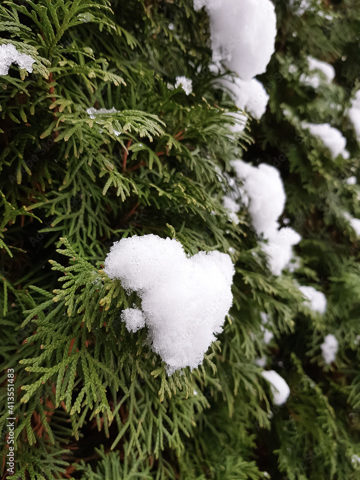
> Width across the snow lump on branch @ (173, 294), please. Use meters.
0.057 metres
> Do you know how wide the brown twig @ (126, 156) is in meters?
0.002 metres
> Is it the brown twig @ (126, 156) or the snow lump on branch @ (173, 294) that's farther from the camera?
the brown twig
